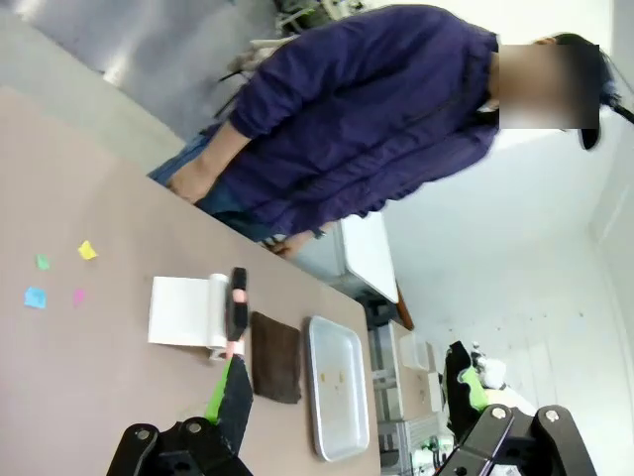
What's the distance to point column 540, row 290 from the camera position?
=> 298.7 centimetres
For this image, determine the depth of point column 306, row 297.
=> 84.3 centimetres
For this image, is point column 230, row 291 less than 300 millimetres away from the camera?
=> nope
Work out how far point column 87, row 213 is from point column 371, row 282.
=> 103.8 centimetres
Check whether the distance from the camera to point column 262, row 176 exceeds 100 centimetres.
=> nope
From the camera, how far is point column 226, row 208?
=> 79.0 centimetres
